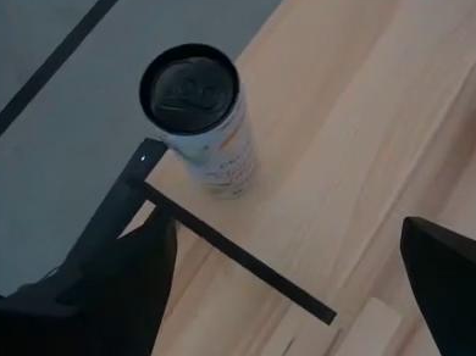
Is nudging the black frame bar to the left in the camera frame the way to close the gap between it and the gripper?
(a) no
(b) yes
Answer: (a) no
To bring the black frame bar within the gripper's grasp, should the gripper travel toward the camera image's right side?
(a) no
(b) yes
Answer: (a) no
